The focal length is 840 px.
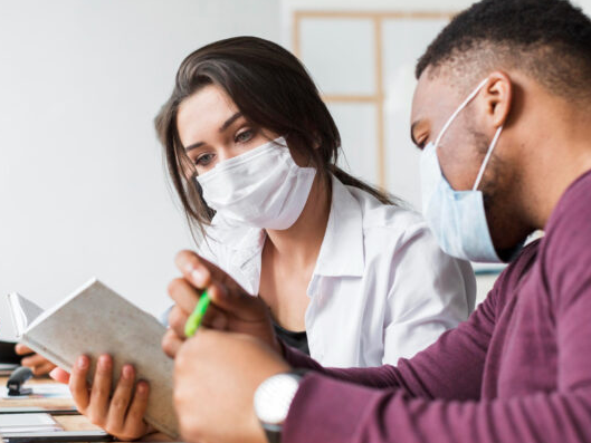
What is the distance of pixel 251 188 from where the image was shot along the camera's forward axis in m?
1.68

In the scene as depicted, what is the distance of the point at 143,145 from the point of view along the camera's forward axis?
10.4 feet

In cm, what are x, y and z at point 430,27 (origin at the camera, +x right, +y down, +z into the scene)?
(110, -159, 689)

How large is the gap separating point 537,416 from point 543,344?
193 mm

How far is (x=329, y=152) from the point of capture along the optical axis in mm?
1828

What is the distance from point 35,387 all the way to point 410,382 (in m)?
1.05

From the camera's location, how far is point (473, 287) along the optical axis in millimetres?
1714

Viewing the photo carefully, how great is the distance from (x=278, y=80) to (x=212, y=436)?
1125 mm

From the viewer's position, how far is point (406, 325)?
4.97ft

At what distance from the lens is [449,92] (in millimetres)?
998

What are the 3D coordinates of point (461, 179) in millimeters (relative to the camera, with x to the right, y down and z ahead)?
(201, -51, 1014)

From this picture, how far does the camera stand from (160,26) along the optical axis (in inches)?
126

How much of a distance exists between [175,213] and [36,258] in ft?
1.75

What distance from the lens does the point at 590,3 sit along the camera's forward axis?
21.7 ft

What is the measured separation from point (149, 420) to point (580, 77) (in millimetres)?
656

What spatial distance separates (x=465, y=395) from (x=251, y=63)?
2.83 ft

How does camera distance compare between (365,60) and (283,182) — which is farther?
(365,60)

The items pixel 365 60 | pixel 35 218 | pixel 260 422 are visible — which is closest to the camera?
pixel 260 422

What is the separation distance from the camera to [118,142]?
3.16 meters

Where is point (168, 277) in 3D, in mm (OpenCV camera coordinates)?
(-479, 210, 3164)

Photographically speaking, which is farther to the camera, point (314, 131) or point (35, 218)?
point (35, 218)

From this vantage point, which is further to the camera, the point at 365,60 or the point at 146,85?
the point at 365,60

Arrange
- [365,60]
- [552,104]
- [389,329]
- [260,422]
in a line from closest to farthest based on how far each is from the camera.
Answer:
[260,422] → [552,104] → [389,329] → [365,60]
